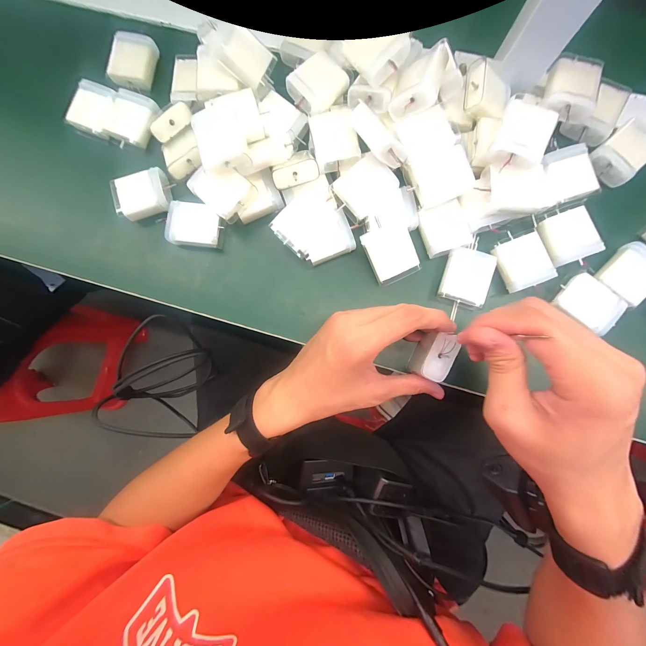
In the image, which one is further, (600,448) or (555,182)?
(555,182)

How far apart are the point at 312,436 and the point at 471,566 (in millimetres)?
248

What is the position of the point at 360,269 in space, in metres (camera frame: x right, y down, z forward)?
(0.038, -0.054, 0.277)

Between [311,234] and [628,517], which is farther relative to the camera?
[311,234]

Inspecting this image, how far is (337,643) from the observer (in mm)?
222

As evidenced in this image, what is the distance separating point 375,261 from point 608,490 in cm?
21.8

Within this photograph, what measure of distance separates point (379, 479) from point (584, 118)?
1.395 ft

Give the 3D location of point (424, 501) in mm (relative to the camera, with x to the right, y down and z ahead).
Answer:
(143, 251, 387)

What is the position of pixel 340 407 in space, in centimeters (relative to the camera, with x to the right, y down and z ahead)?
(1.4, 7.0, 22.8)

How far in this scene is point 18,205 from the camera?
0.300 m

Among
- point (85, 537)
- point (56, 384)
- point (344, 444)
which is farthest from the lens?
point (56, 384)

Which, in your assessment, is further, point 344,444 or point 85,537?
point 344,444

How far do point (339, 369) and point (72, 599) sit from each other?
0.263m

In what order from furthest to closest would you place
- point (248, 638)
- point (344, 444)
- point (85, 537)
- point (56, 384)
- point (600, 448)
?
point (56, 384) > point (344, 444) > point (85, 537) > point (248, 638) > point (600, 448)

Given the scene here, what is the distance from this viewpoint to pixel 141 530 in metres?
0.279

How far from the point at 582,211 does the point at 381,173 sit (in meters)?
0.192

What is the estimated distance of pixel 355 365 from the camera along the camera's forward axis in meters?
0.202

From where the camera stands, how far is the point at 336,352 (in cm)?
20.4

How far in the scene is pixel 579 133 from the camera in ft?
0.893

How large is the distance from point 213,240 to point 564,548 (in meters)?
0.368

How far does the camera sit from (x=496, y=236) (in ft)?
0.894

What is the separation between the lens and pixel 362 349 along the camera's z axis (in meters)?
0.196

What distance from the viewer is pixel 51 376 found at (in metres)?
1.072
